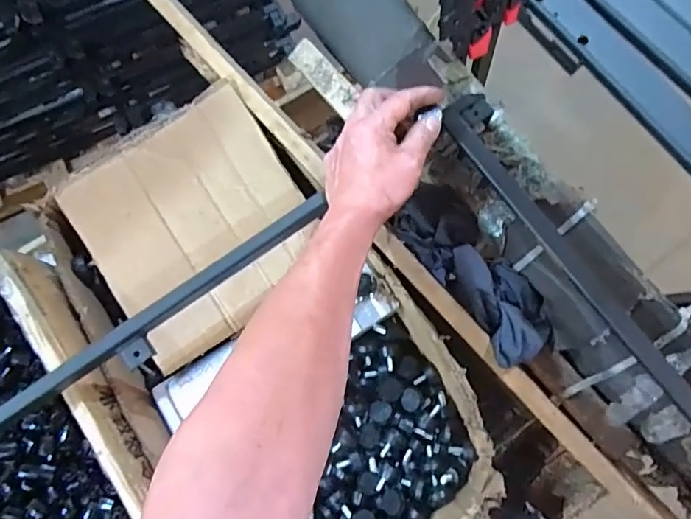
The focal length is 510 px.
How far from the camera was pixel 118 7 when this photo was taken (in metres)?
1.157

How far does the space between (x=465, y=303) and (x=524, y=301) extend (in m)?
0.063

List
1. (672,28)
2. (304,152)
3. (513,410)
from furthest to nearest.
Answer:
(513,410) > (304,152) > (672,28)

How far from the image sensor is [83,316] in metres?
0.590

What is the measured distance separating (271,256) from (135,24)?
0.934m

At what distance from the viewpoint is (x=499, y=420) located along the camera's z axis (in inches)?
26.94

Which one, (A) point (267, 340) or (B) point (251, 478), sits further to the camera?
(A) point (267, 340)

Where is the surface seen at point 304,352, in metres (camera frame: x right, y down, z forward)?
(-0.028, 0.065, 0.354)

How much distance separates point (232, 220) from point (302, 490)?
379 millimetres

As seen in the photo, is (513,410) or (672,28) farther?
(513,410)

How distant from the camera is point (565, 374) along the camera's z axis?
1.858ft

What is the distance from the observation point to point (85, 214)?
0.612 metres

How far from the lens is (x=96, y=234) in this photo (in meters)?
0.612

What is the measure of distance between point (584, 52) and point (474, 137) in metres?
0.146

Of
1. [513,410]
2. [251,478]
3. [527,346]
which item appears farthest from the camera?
[513,410]

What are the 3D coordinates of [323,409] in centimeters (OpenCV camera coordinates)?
(-1.5, 10.4, 35.4)

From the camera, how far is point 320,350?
0.368 meters

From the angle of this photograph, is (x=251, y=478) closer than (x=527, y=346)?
Yes

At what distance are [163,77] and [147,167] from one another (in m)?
0.944

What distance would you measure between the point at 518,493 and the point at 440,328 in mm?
288

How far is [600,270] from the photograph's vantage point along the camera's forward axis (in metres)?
0.530

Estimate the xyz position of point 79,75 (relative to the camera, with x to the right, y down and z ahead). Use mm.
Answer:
(-606, -419, 1163)

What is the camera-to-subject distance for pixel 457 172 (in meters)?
0.574
